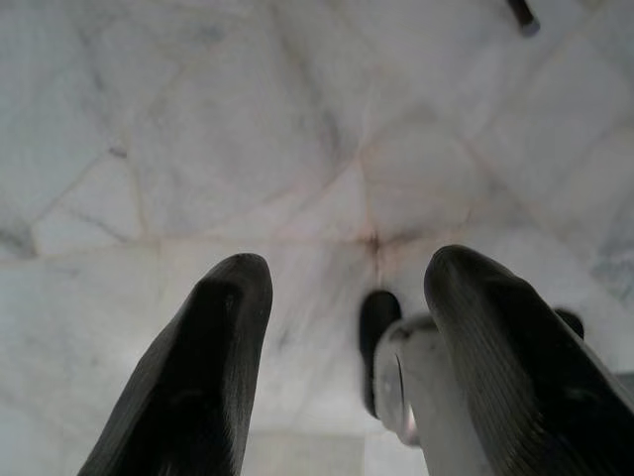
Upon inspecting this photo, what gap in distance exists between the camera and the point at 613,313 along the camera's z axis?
0.65 metres

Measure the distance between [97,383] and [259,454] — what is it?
1.002 feet

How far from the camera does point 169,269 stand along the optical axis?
0.69 metres

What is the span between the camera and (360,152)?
67.1 cm

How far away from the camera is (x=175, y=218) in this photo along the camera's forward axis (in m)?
0.69

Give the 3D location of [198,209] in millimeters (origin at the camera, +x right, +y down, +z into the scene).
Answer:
(-210, -55, 685)

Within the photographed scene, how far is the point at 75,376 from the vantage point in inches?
27.34

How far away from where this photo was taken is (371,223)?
0.67 m

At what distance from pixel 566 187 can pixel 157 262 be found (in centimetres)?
69.6

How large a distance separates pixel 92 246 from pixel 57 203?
0.10 metres

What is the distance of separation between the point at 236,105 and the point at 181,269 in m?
0.29

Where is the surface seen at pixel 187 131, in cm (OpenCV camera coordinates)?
(-23.1, -19.1, 69.0)

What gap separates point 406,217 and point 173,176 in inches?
15.85

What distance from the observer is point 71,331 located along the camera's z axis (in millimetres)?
694

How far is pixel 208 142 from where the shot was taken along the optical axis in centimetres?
68.7

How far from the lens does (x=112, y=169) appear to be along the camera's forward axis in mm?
696

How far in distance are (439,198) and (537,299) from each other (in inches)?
23.93

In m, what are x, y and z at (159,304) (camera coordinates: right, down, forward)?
(-0.276, 0.107, 0.685)
